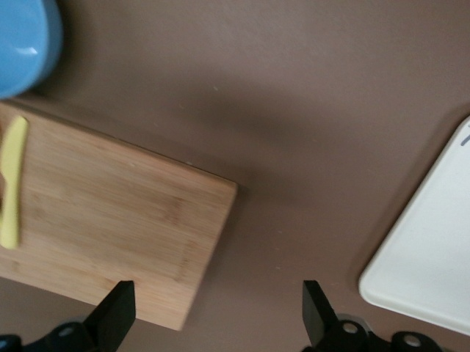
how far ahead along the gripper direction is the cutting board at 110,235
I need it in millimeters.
177 mm.

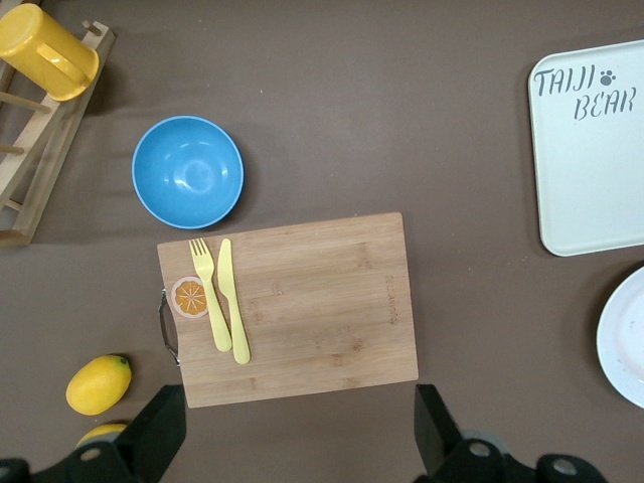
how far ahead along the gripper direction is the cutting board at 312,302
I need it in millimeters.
363 mm.

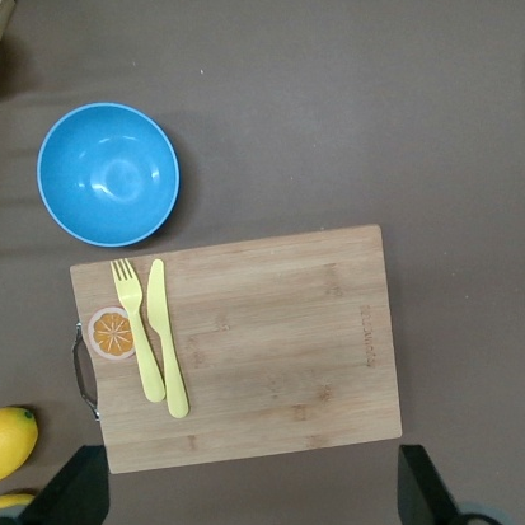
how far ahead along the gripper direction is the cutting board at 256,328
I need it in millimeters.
360 mm.

